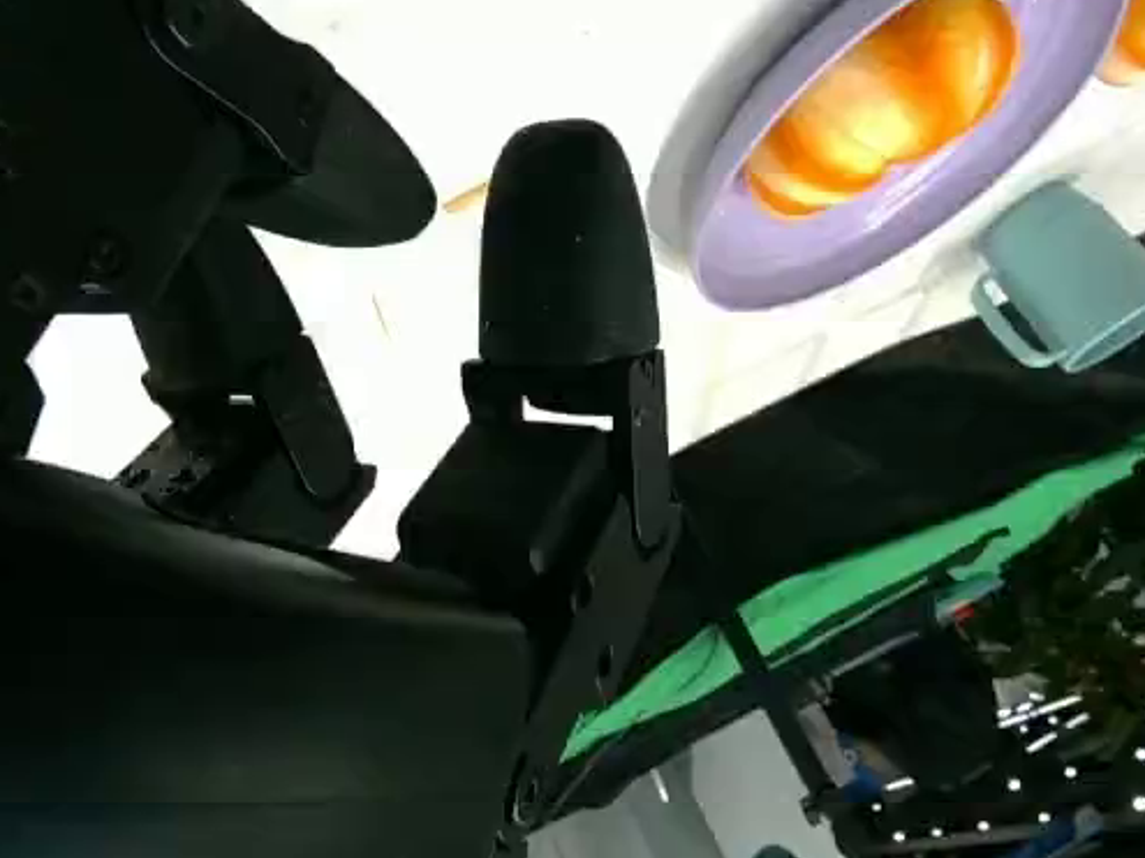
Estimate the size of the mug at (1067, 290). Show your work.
Physical span ≈ 11.1 cm
Opposite edges: (996, 219), (1122, 345)
Span in pixels = √((1122 − 996)² + (345 − 219)²) = 178 px
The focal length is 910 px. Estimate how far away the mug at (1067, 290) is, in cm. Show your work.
Depth = focal length × physical span ÷ span in pixels = 910 × 11.1 ÷ 178 = 56.7 cm
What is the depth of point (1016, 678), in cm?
404.8
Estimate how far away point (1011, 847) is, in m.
5.167
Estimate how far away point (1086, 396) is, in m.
1.008
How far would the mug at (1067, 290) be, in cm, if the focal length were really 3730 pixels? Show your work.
Depth = focal length × physical span ÷ span in pixels = 3730 × 11.1 ÷ 178 = 232.6 cm
